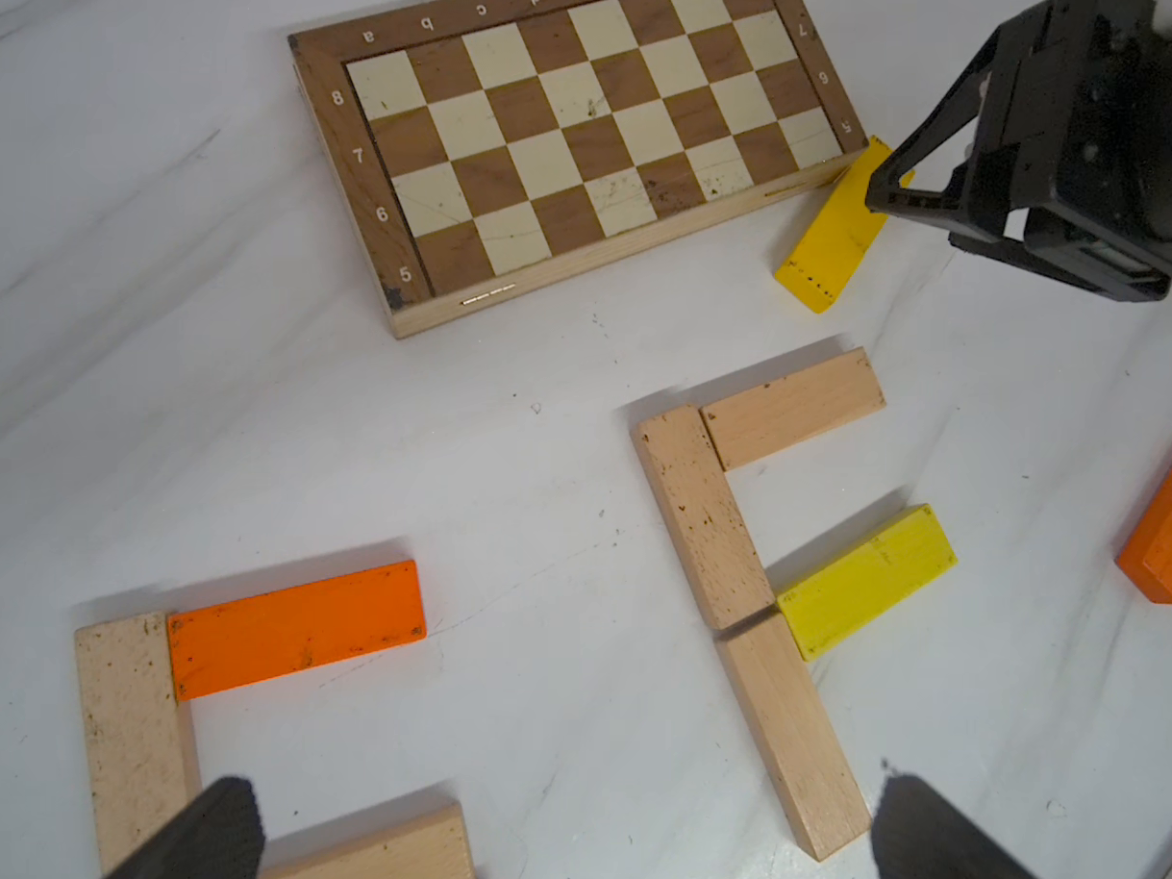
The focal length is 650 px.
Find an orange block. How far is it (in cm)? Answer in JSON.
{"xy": [267, 636], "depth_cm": 24.0}
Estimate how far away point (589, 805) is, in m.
0.263
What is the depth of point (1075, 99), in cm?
18.7
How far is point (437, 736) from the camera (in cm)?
25.7
